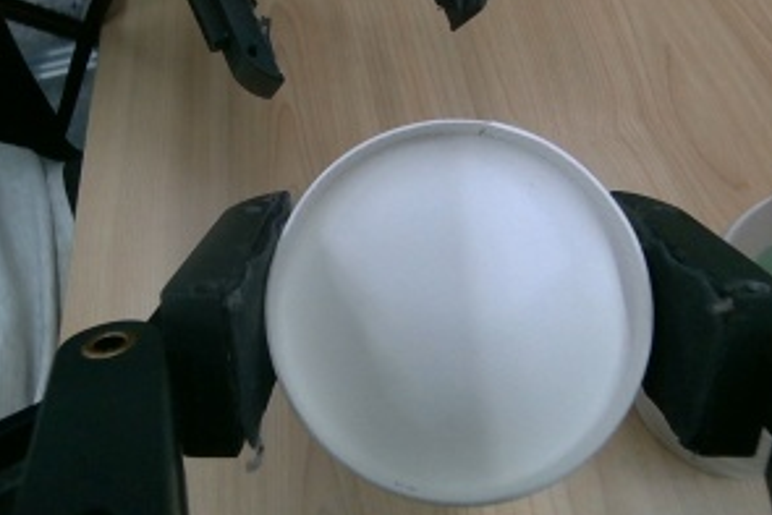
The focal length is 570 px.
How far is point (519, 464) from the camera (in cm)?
7.5
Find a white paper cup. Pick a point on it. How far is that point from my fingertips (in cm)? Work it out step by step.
Where the fingertips would meet: at (446, 236), depth ~ 11.2 cm
White paper cup: at (459, 281), depth ~ 8.1 cm
Ahead = object depth - fingertip depth = 8.1 - 11.2 = -3.1 cm
Right of the fingertips ~ -0.1 cm
Down from the fingertips ~ 0.4 cm
Total distance = sqrt(ahead**2 + right**2 + down**2) = sqrt((-3.1)**2 + (-0.1)**2 + 0.4**2) = 3.1 cm
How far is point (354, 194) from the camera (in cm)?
8.4
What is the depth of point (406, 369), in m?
0.08
